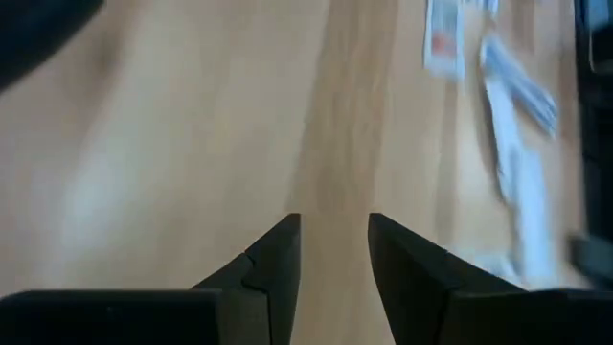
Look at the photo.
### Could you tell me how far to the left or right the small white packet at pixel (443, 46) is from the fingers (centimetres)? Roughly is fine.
right by 8 cm

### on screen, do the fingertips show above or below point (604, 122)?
below

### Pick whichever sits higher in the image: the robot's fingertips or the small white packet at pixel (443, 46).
the small white packet at pixel (443, 46)

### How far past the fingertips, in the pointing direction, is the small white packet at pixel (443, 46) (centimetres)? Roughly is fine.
13 cm

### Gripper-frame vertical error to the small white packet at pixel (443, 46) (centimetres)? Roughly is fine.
up by 7 cm

